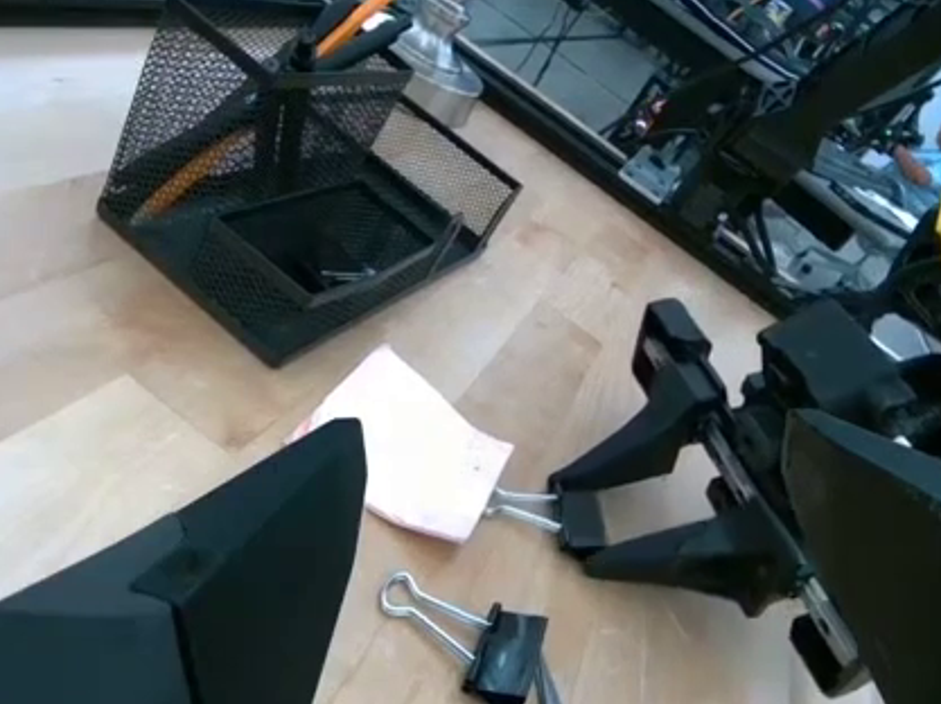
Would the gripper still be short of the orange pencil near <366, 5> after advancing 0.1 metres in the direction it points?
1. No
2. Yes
2
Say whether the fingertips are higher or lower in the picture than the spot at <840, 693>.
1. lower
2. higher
2
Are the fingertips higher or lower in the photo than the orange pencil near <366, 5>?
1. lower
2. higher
1
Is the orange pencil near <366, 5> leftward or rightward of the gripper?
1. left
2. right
1
